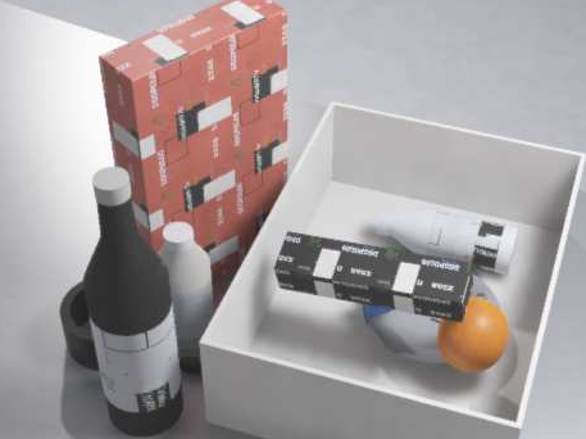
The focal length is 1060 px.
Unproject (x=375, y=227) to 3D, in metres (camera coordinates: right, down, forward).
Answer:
(0.098, 0.010, 1.269)

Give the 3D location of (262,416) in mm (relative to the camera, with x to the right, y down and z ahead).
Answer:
(-30, 190, 1022)

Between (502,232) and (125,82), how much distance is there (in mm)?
460

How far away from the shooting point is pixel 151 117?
1.01m

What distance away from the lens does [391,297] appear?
1038 millimetres

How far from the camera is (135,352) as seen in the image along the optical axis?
0.96 m

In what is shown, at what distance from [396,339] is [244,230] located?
8.42 inches

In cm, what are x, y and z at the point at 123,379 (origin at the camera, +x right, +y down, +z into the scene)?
(-15.8, 14.9, 98.8)

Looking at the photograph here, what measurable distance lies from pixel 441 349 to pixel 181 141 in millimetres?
331

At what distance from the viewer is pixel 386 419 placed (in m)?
0.96

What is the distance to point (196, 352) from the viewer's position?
1.13 metres

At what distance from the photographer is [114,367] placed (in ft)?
3.21

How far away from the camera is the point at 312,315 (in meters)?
1.16

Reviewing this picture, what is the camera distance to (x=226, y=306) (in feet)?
3.34

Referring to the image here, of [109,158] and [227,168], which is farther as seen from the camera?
[109,158]

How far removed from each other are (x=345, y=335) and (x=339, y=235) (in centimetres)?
15.8

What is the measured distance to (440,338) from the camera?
1.05 meters

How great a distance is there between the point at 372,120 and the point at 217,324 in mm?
367

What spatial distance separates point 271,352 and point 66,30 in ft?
2.32
